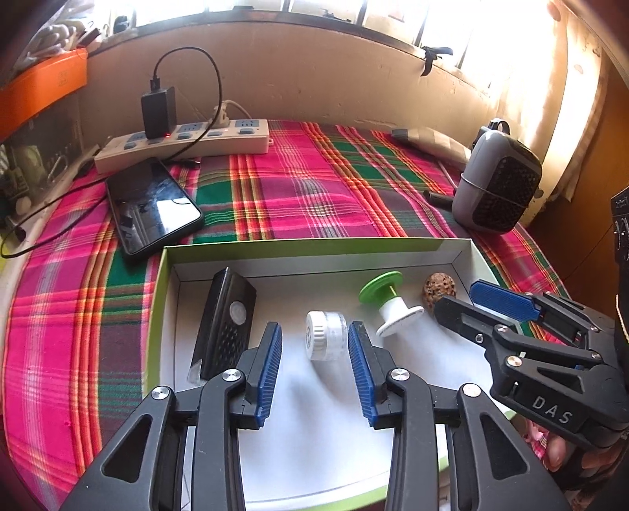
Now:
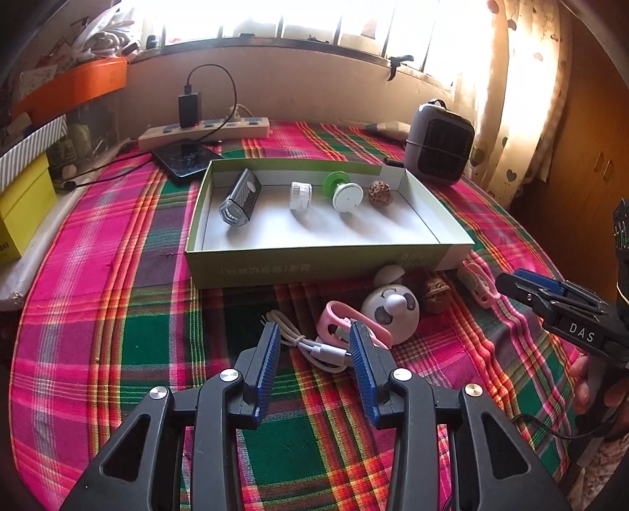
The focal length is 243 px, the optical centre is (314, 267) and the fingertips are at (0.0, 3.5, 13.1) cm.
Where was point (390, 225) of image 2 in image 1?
[448, 349]
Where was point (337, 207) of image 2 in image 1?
[382, 333]
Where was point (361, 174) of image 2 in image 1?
[412, 253]
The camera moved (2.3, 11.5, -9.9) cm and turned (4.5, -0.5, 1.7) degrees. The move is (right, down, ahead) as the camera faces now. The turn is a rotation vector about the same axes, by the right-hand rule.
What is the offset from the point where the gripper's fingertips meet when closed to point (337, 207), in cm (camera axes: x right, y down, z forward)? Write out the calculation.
Same point in image 1: (382, 333)
Lens distortion: small
Without the rotation = (382, 333) rotated by (-4.5, 0.5, -1.7) degrees = (388, 352)
Disparity in y = 352 - 207 = 145 px
Pixels from centre = 352 - 267 = 85 px
Depth = (focal length * move down - pixels from centre * move ahead) / disparity = (243 * 11.5 - 85 * (-9.9)) / 145 = (2794.5 - (-841.5)) / 145 = 3636 / 145 = 25.1 cm
Right of the camera = (x - centre x) * depth / focal length = (337 - 314) * 25.1 / 243 = 2.4 cm
Down from the camera = (y - centre y) * depth / focal length = (207 - 267) * 25.1 / 243 = -6.2 cm
Offset = (right, down, depth) - fingertips = (2.4, -6.2, 25.1) - (0.0, 3.5, 13.1) = (2.4, -9.7, 12.0) cm
Between the fingers? no
